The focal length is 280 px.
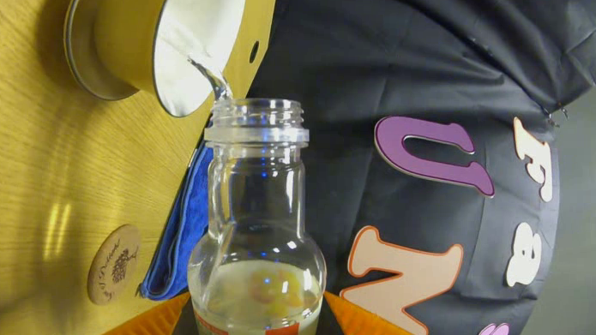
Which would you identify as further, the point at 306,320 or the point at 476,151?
the point at 476,151

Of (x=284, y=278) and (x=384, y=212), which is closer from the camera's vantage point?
(x=284, y=278)

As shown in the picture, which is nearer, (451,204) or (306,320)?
(306,320)

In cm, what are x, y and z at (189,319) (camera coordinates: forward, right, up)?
(10.4, -4.9, -8.2)

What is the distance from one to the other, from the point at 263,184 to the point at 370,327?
0.09 metres

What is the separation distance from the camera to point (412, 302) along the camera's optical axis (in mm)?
529

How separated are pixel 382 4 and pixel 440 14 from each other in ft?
0.70

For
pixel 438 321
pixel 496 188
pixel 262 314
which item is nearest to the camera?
pixel 262 314

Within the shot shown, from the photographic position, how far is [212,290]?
0.10 m

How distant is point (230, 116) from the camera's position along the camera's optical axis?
0.10m

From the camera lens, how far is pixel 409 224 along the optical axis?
588mm

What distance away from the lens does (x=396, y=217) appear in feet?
1.93

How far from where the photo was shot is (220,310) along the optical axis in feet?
0.30

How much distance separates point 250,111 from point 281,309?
8.6 centimetres

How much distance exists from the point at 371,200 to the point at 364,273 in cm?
18.1

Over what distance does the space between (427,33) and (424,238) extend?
74.1 centimetres

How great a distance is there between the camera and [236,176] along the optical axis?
0.318 ft

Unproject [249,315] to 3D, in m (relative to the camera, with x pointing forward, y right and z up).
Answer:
(0.091, -0.017, -0.065)

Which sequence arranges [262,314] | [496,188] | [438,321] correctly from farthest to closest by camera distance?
[496,188]
[438,321]
[262,314]

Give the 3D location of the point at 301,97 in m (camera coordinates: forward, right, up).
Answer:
(0.678, 0.012, 0.202)

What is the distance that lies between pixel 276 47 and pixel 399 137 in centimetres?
43.2

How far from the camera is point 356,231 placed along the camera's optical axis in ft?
1.86

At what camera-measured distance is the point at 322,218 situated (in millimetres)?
568
